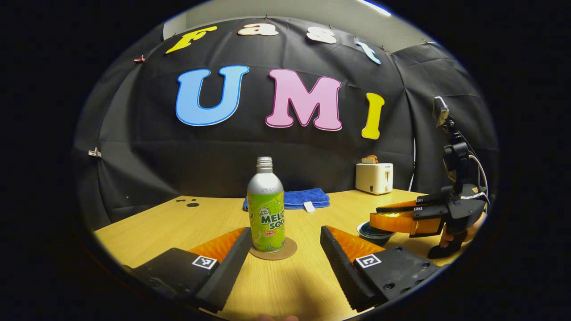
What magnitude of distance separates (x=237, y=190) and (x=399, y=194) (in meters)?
0.74

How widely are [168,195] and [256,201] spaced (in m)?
0.54

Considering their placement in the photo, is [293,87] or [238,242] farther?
[293,87]

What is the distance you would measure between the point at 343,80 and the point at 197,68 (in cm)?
64.5

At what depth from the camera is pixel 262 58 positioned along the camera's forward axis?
0.43 m

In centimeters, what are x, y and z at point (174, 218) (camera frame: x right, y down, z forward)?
(-30.9, 17.8, 27.9)

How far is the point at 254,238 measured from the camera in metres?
0.20

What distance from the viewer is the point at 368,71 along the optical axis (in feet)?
1.76

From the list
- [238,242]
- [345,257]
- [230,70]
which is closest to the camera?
[345,257]

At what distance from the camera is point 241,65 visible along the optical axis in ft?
1.37

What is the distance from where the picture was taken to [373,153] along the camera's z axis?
652mm

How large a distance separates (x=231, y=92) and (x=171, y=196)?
54.7cm

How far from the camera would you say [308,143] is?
0.54 meters

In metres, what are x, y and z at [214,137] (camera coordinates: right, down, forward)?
(-0.251, -0.101, 0.458)

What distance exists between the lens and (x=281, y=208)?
0.674 feet

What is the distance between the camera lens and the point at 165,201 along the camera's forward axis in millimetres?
444

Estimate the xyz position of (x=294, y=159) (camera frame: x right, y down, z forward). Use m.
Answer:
(0.038, -0.012, 0.544)

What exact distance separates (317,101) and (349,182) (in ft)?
1.44

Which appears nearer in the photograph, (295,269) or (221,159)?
(295,269)

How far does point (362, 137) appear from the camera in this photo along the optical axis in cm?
59.6

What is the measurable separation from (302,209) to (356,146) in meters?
0.41

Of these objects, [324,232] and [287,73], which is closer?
[324,232]

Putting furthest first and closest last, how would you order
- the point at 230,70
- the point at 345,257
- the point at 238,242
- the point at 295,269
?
1. the point at 230,70
2. the point at 295,269
3. the point at 238,242
4. the point at 345,257
